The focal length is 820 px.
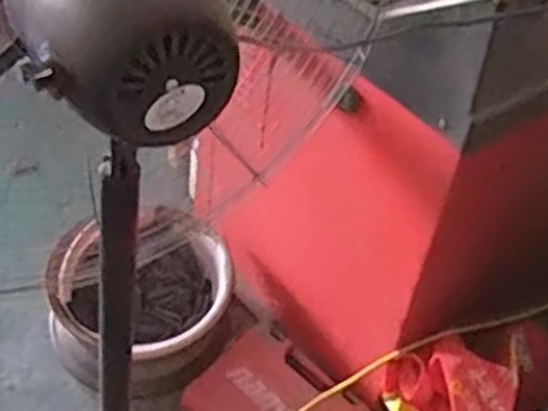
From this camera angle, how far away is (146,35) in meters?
0.555

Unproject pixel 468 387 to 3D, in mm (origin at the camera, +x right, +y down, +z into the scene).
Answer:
(308, 287, 1322)

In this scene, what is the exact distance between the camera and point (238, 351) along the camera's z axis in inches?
60.92

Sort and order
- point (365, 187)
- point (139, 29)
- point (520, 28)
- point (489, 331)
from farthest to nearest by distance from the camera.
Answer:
1. point (365, 187)
2. point (489, 331)
3. point (520, 28)
4. point (139, 29)

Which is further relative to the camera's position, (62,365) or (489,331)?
(62,365)

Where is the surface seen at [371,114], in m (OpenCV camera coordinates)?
(0.178, -0.165, 1.477)

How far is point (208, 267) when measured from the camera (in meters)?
1.604

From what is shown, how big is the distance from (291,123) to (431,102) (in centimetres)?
34.2

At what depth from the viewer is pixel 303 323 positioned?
168.8cm

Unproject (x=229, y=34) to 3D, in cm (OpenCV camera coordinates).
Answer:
(-3.2, -12.3, 58.2)

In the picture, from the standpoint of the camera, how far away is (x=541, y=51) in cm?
102.0

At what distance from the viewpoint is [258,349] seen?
1.543m

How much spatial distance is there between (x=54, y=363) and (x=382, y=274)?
25.28 inches

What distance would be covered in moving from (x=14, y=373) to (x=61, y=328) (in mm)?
121

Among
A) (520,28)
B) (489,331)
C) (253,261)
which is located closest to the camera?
(520,28)

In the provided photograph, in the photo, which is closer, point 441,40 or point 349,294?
point 441,40

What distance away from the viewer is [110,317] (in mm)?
942

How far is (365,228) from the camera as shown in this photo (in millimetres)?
1551

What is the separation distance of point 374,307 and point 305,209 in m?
0.253

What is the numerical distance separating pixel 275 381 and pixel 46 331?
0.466m

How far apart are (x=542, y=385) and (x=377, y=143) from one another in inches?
19.30

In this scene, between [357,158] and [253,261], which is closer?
[357,158]

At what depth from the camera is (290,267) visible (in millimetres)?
1702
